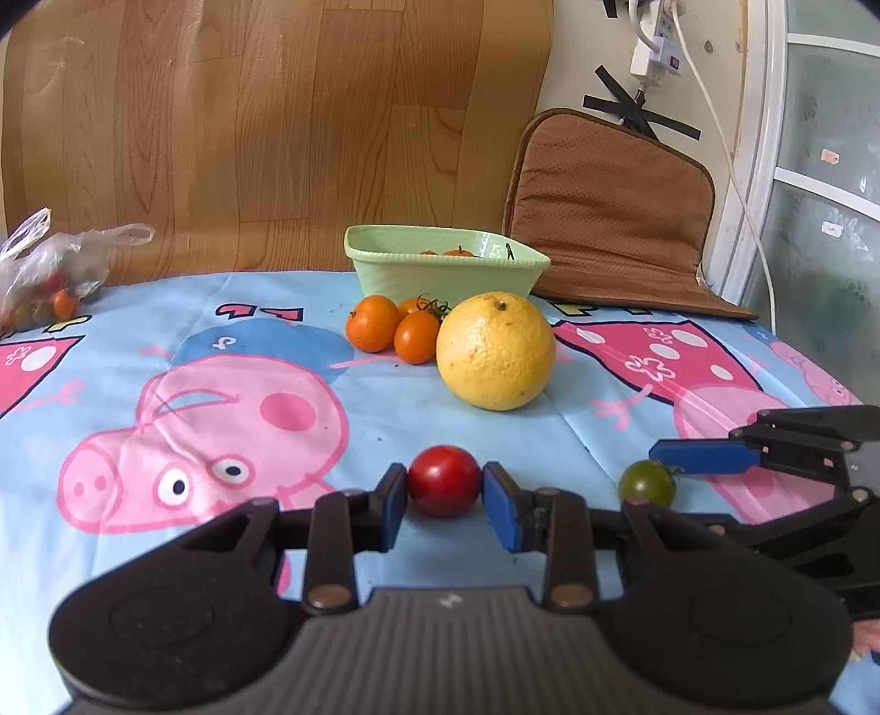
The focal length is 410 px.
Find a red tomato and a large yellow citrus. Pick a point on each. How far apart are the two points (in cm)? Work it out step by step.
Red tomato: at (444, 480), depth ≈ 14.5 cm
Large yellow citrus: at (496, 346), depth ≈ 19.8 cm
Gap across the image ≈ 5.8 cm
Depth gap = 19.8 - 14.5 = 5.3 cm
Total distance = √(gap across the image² + depth gap²) = √(5.8² + 5.3²) = 7.9 cm
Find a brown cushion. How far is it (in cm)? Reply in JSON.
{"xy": [619, 209], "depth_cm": 49.9}
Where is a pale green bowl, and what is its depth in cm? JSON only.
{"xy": [386, 259], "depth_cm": 28.1}
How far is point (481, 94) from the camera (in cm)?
38.8
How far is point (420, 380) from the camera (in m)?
0.240
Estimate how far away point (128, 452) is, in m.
0.151
